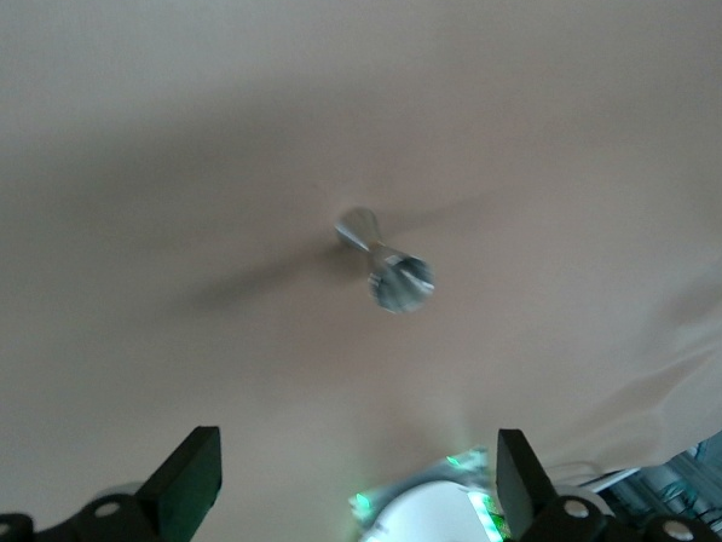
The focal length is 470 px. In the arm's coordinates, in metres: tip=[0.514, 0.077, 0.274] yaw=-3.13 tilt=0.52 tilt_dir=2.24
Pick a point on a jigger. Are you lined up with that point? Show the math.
Jigger: at (402, 286)
Going straight down, the gripper lands at: (266, 186)
Error right in the picture ≈ 0.080 m
Error up in the picture ≈ -0.054 m
Picture right, in the arm's axes = (cos(yaw), sin(yaw)) = (cos(-3.13), sin(-3.13)) = (-1.000, -0.012)
Picture up, in the arm's axes = (-sin(yaw), cos(yaw)) = (0.012, -1.000)
Move = error right × picture right + error up × picture up = 0.080 × (-1.000, -0.012) + (-0.054) × (0.012, -1.000) = (-0.081, 0.053) m
Goal = tip + move = (0.514, 0.077) + (-0.081, 0.053) = (0.433, 0.130) m
Distance to move = √((-0.081)² + 0.053²) = 0.097 m
Lined up (within 0.02 m)? 0.097 ≥ 0.02, so no
